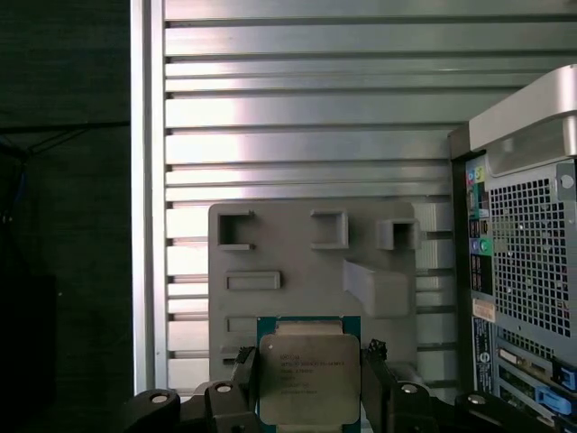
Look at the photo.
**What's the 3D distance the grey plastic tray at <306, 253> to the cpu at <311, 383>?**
About 228mm.

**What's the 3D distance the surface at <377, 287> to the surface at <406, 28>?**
About 308mm.

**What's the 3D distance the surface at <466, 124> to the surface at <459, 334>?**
About 209mm.

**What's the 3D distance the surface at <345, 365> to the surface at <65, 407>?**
About 1407mm.

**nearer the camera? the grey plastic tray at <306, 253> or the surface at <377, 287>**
The surface at <377, 287>.

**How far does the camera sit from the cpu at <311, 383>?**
About 151mm.

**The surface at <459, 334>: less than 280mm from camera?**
Nope.

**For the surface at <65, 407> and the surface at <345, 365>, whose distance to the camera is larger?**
The surface at <65, 407>.

